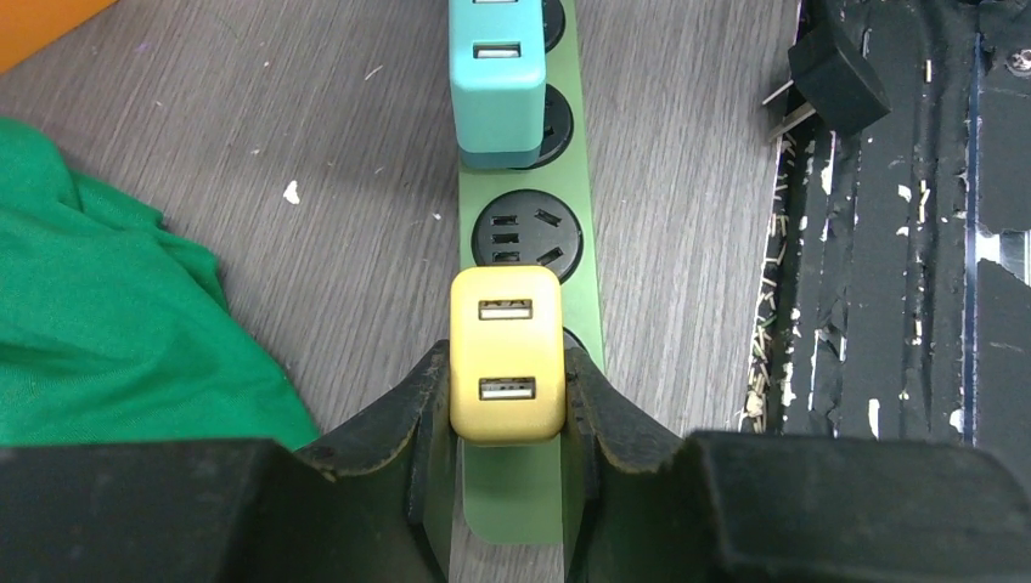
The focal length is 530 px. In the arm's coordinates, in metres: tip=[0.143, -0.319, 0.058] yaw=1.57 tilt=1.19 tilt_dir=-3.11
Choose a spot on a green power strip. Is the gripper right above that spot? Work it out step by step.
Green power strip: at (513, 474)
Where the gripper would land: (506, 357)
Offset right in the image ≈ 0.002 m
Offset up in the image ≈ -0.032 m
Image right, in the arm's axes = (cos(yaw), sin(yaw)) = (cos(1.57), sin(1.57)) = (0.001, 1.000)
Image up, in the arm's axes = (-sin(yaw), cos(yaw)) = (-1.000, 0.001)
Move = offset right · image right + offset up · image up = 0.002 · (0.001, 1.000) + (-0.032) · (-1.000, 0.001) = (0.032, 0.002) m
Target = tip + move = (0.143, -0.319) + (0.032, 0.002) = (0.175, -0.317) m
Distance to move = √(0.032² + 0.002²) = 0.032 m
Lined up (within 0.02 m)? 0.032 ≥ 0.02, so no
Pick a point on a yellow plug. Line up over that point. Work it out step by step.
Yellow plug: at (506, 298)
Where the gripper would land: (506, 357)
Offset right in the image ≈ 0.003 m
Offset up in the image ≈ 0.008 m
Image right, in the arm's axes = (cos(yaw), sin(yaw)) = (cos(1.57), sin(1.57)) = (0.001, 1.000)
Image up, in the arm's axes = (-sin(yaw), cos(yaw)) = (-1.000, 0.001)
Move = offset right · image right + offset up · image up = 0.003 · (0.001, 1.000) + 0.008 · (-1.000, 0.001) = (-0.008, 0.003) m
Target = tip + move = (0.143, -0.319) + (-0.008, 0.003) = (0.135, -0.316) m
Distance to move = √((-0.008)² + 0.003²) = 0.009 m
Lined up before the move (within 0.02 m)? 0.009 < 0.02, so yes
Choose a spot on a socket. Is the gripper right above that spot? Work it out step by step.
Socket: at (528, 233)
Where the gripper would land: (506, 357)
Offset right in the image ≈ 0.006 m
Offset up in the image ≈ 0.042 m
Image right, in the arm's axes = (cos(yaw), sin(yaw)) = (cos(1.57), sin(1.57)) = (0.001, 1.000)
Image up, in the arm's axes = (-sin(yaw), cos(yaw)) = (-1.000, 0.001)
Move = offset right · image right + offset up · image up = 0.006 · (0.001, 1.000) + 0.042 · (-1.000, 0.001) = (-0.042, 0.006) m
Target = tip + move = (0.143, -0.319) + (-0.042, 0.006) = (0.101, -0.313) m
Distance to move = √((-0.042)² + 0.006²) = 0.042 m
Lined up (within 0.02 m)? 0.042 ≥ 0.02, so no
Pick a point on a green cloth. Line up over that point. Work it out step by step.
Green cloth: at (134, 364)
Where the gripper would land: (506, 357)
Offset right in the image ≈ -0.123 m
Offset up in the image ≈ 0.001 m
Image right, in the arm's axes = (cos(yaw), sin(yaw)) = (cos(1.57), sin(1.57)) = (0.001, 1.000)
Image up, in the arm's axes = (-sin(yaw), cos(yaw)) = (-1.000, 0.001)
Move = offset right · image right + offset up · image up = -0.123 · (0.001, 1.000) + 0.001 · (-1.000, 0.001) = (-0.001, -0.123) m
Target = tip + move = (0.143, -0.319) + (-0.001, -0.123) = (0.142, -0.442) m
Distance to move = √((-0.001)² + (-0.123)²) = 0.123 m
Lined up before the move (within 0.02 m)? 0.123 ≥ 0.02, so no
